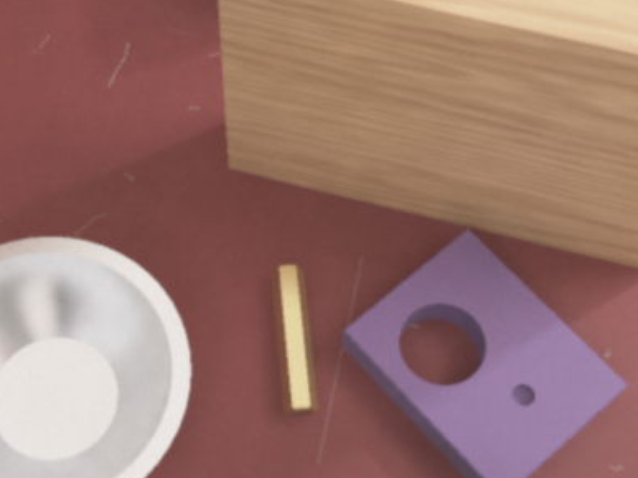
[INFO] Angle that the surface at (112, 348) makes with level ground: 45°
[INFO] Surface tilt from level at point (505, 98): 90°
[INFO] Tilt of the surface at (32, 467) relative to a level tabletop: 44°
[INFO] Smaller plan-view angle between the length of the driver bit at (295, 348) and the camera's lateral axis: 84°
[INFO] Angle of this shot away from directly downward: 25°
